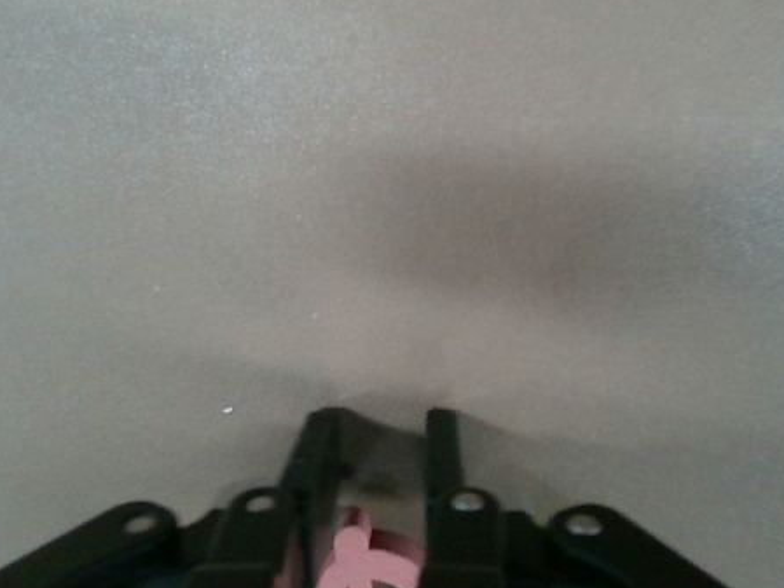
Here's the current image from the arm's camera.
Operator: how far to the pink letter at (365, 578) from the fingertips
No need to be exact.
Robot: About 0.02m.
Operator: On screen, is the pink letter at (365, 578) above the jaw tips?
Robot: No.
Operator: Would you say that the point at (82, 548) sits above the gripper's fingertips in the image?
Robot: No.
